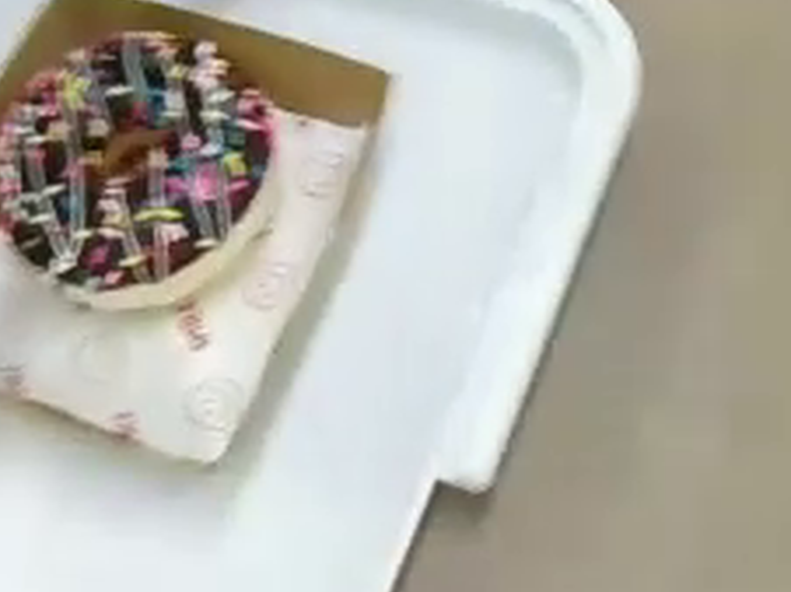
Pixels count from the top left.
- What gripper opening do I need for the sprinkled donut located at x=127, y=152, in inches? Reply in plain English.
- It measures about 3.4in.
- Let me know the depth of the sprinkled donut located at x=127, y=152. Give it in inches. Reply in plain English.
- 14.9in from the camera.
